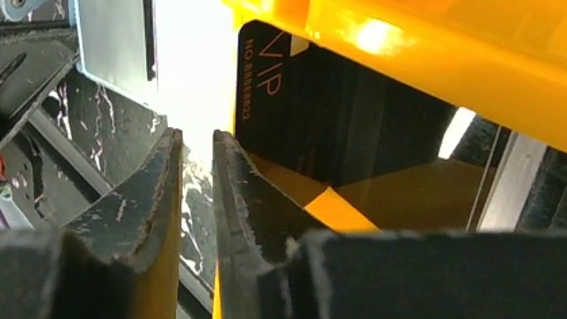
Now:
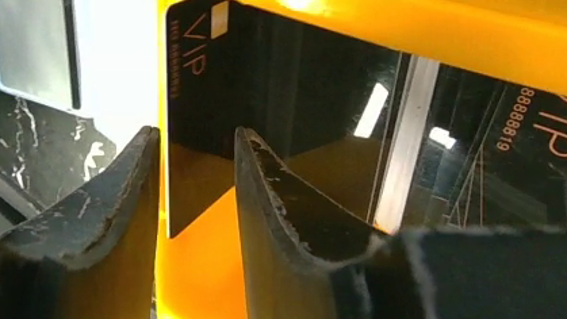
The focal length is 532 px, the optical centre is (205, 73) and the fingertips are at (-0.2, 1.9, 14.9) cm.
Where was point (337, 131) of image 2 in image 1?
[430, 153]
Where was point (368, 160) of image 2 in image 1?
[467, 183]
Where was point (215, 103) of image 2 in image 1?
[291, 122]
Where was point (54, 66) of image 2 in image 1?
[133, 59]
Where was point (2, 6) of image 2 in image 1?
out of view
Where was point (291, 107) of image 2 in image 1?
[377, 128]
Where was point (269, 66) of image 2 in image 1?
[356, 83]
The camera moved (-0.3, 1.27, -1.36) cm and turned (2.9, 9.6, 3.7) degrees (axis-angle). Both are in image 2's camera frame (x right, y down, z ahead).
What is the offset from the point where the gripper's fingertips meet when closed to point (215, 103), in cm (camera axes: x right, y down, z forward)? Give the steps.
Match in image 1: (291, 122)
Lens distortion: small
With the camera's turn undone = (291, 122) rotated by (-2.9, -9.6, -3.7) degrees = (205, 146)
Shift in y = 146 - 103 = 43 px
Pixels from centre = 146 - 73 = 73 px
Depth = (focal length * move down - pixels from centre * move ahead) / shift = (532 * 1.27 - 73 * (-1.36)) / 43 = (675.64 - (-99.28)) / 43 = 774.92 / 43 = 18.0 cm
Right of the camera = (x - centre x) * depth / focal length = (215 - 205) * 18.0 / 532 = 0.3 cm
Down from the camera = (y - centre y) * depth / focal length = (103 - 73) * 18.0 / 532 = 1.0 cm
From the fingertips = (right, down, depth) - fingertips = (0.3, 1.0, 18.0) - (-0.2, 1.9, 14.9) = (0.5, -0.9, 3.1) cm
Is that point where the fingertips would close? no
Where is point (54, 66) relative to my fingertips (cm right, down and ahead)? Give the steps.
Match in image 1: (133, 59)
Lens distortion: small
With the camera's turn undone = (133, 59) rotated by (-2.9, -9.6, -3.7) degrees = (39, 94)
Shift in y = 94 - 66 = 28 px
Pixels from centre = 94 - 73 = 21 px
Depth = (focal length * move down - pixels from centre * move ahead) / shift = (532 * 1.27 - 21 * (-1.36)) / 28 = (675.64 - (-28.56)) / 28 = 704.2 / 28 = 25.2 cm
Right of the camera = (x - centre x) * depth / focal length = (54 - 205) * 25.2 / 532 = -7.2 cm
Down from the camera = (y - centre y) * depth / focal length = (66 - 73) * 25.2 / 532 = -0.3 cm
From the fingertips = (right, down, depth) - fingertips = (-7.2, -0.3, 25.2) - (-0.2, 1.9, 14.9) = (-7.0, -2.2, 10.3) cm
Is that point where the fingertips would close? no
